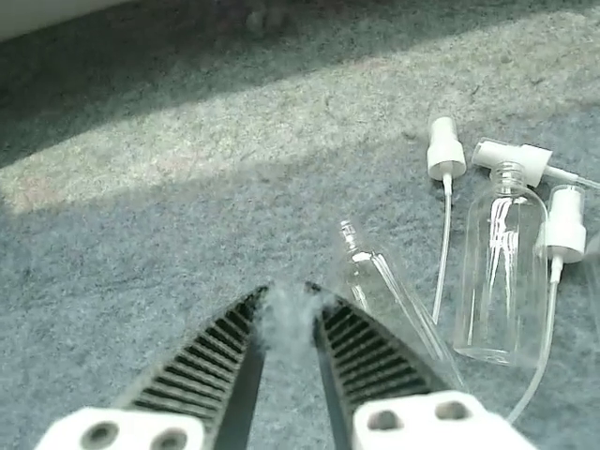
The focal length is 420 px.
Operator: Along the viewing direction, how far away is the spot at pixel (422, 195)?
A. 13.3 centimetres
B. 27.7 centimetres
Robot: B. 27.7 centimetres
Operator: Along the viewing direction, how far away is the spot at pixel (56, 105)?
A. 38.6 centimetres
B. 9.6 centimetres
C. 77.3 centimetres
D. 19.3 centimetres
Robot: A. 38.6 centimetres
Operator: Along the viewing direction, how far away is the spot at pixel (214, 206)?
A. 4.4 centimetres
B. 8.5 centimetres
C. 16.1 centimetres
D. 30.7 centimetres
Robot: D. 30.7 centimetres
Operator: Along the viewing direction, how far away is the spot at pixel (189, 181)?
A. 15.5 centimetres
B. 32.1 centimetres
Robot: B. 32.1 centimetres
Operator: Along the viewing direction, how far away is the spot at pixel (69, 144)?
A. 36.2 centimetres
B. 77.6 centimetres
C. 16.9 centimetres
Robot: A. 36.2 centimetres
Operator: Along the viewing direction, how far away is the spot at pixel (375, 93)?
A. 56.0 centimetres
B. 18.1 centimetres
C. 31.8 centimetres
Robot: C. 31.8 centimetres
